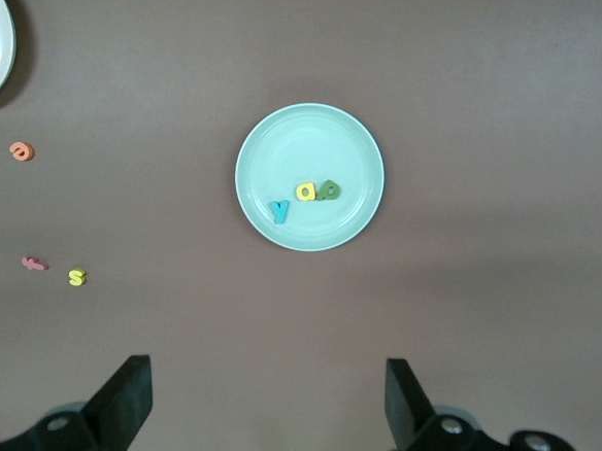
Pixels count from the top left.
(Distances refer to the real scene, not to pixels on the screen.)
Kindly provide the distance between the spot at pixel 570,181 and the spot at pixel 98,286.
0.704 metres
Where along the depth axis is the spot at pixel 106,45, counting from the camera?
0.523 metres
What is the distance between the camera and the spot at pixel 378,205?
0.566 metres
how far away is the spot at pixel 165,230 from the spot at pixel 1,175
0.246 metres
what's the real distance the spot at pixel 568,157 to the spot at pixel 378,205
0.268 metres
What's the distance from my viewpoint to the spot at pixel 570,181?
0.554 metres
